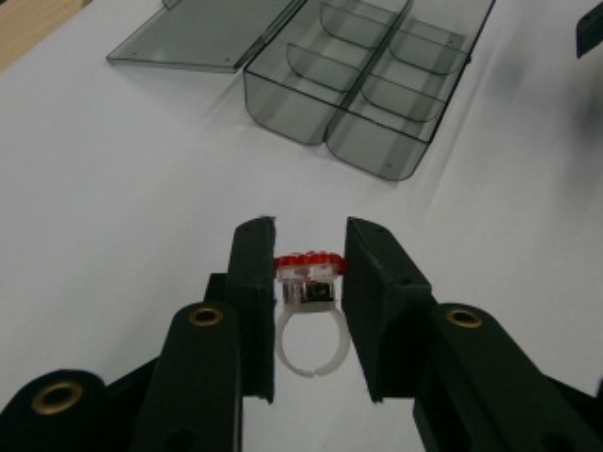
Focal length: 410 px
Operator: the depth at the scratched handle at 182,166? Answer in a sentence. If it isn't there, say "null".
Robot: null
